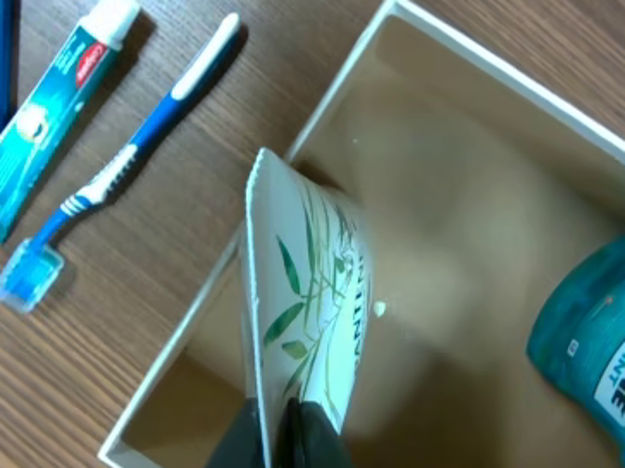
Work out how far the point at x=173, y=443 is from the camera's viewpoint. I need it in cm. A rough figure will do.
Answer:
22 centimetres
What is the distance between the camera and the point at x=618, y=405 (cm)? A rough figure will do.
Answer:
20 centimetres
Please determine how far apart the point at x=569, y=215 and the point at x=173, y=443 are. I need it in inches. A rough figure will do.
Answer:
8 inches
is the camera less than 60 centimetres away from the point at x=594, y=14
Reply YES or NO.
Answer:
YES
